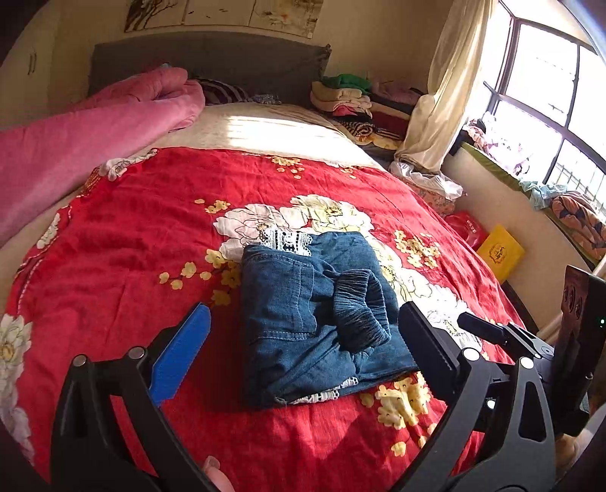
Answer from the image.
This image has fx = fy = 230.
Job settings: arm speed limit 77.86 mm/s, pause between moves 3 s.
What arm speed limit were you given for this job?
The arm speed limit is 77.86 mm/s.
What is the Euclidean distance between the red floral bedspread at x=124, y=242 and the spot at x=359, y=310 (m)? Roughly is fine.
0.30 m
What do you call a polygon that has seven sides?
A heptagon
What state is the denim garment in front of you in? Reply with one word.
Folded
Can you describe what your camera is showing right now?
A bedroom with a blue denim item lying on a bed covered in red flowered fabric, with a pink bundle to the left, stacked clothes near the headboard and a bright window on the right.
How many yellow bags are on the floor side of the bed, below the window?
One yellow bag
